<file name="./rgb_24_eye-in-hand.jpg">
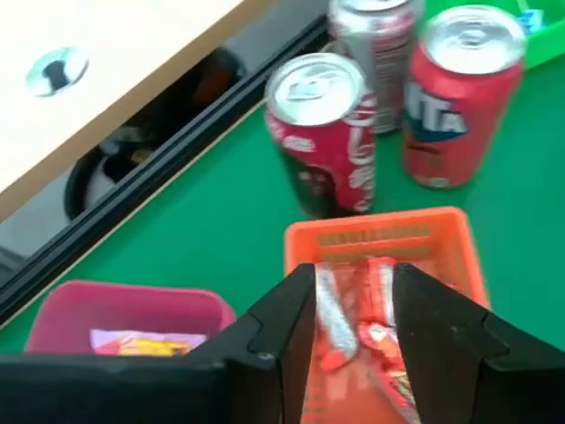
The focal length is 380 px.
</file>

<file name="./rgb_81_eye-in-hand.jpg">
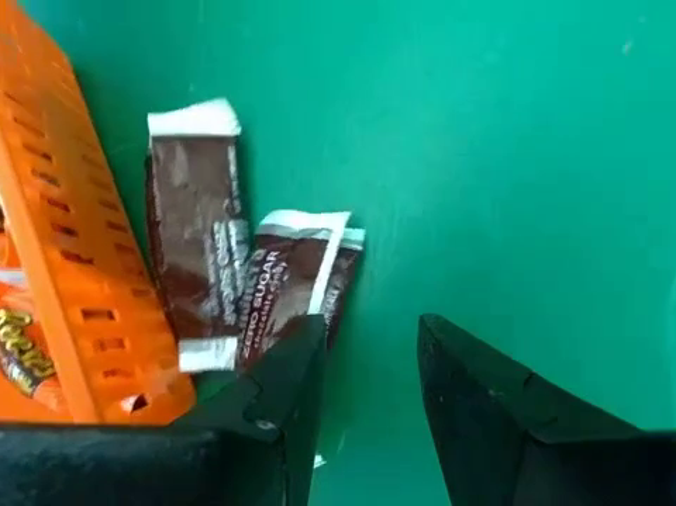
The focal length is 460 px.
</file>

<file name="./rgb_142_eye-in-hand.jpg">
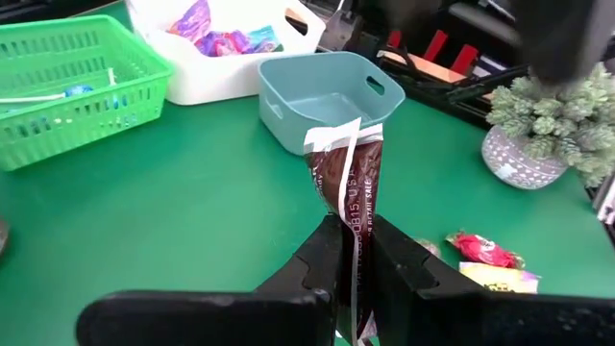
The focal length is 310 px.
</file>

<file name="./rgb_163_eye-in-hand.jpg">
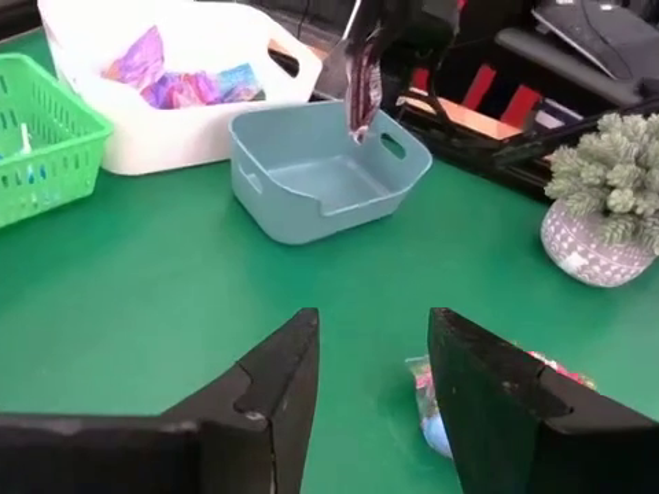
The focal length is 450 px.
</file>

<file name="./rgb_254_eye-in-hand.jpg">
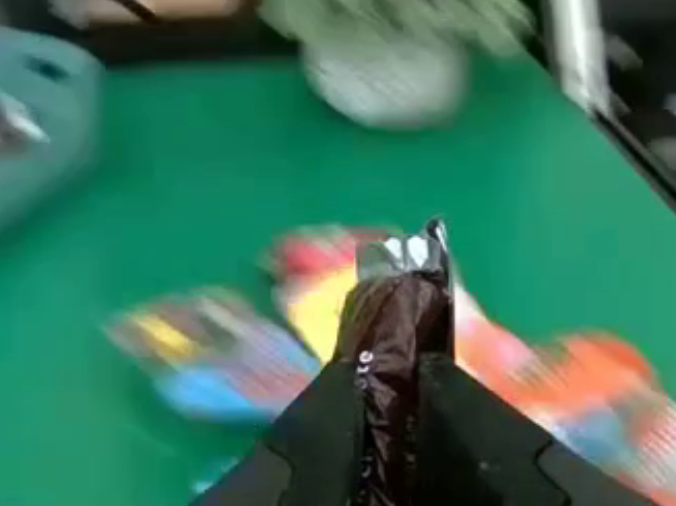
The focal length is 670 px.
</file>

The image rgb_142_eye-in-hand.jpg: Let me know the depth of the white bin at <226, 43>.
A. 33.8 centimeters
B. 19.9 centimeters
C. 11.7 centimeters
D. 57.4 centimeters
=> A
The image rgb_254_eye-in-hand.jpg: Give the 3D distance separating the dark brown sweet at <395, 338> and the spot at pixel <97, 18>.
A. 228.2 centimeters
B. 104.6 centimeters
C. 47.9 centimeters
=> C
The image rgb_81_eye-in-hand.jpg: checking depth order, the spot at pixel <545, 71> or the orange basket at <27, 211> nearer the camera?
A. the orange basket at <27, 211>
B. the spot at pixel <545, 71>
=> A
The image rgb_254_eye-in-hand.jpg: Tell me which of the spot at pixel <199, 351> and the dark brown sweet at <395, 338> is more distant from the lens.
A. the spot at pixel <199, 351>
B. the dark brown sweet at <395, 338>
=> A
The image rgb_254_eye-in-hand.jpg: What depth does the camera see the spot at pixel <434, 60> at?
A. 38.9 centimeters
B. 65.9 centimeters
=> A
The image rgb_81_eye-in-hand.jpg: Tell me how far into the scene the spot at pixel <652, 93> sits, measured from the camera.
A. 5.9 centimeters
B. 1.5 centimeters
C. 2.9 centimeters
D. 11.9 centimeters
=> D
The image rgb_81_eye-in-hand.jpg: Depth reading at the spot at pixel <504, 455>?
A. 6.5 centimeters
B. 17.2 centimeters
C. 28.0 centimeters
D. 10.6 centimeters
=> A
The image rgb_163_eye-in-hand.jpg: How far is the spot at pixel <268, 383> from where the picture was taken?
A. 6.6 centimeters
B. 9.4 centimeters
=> A
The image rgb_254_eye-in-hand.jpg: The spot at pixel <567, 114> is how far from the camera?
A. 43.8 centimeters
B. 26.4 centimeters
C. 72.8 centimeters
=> A
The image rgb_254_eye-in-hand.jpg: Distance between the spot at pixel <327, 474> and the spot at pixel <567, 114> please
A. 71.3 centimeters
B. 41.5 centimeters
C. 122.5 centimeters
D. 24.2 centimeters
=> B
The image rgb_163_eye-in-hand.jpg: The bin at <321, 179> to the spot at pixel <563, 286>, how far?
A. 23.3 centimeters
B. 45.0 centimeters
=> A
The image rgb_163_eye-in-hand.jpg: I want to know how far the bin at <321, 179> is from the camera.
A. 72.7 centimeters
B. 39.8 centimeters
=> B
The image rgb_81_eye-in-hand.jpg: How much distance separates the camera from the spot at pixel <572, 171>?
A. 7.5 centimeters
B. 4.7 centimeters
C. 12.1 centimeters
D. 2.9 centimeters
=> C
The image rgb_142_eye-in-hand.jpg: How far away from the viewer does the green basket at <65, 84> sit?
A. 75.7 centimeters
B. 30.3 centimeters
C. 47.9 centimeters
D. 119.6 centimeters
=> B
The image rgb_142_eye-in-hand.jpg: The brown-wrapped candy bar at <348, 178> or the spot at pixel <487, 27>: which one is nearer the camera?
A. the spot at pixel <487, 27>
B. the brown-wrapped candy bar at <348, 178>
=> B
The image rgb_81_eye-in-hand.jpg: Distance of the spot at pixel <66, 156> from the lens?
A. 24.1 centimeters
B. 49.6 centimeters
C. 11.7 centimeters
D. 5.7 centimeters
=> C
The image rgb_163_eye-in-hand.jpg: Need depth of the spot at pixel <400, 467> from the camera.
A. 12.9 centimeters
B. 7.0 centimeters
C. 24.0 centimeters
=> C
